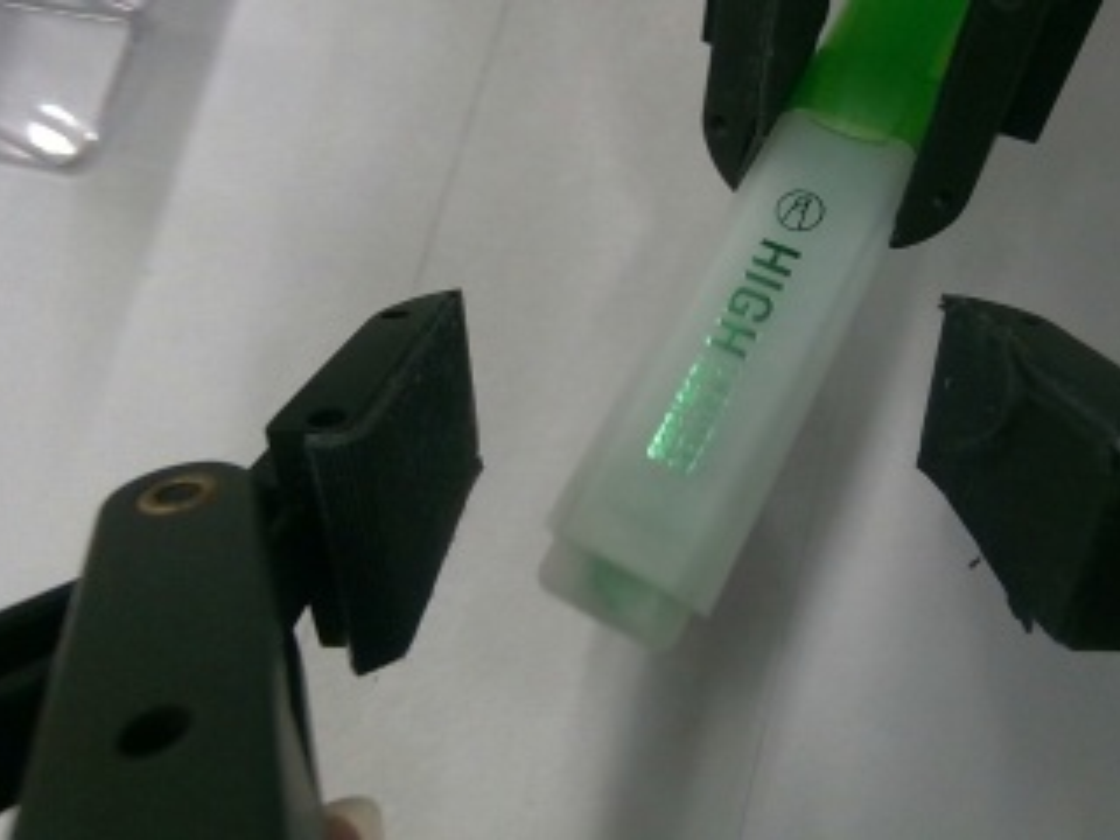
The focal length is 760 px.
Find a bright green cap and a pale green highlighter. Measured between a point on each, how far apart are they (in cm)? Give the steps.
Bright green cap: pixel (876, 75), depth ≈ 11.5 cm
Pale green highlighter: pixel (670, 484), depth ≈ 10.3 cm
Difference across the image ≈ 6.9 cm
Depth difference = 11.5 − 10.3 = 1.2 cm
Distance = √(difference across the image² + depth difference²) = √(6.9² + 1.2²) = 7.0 cm
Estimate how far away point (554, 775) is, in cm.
14.1
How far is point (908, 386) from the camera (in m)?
0.14
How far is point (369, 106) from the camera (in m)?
0.17
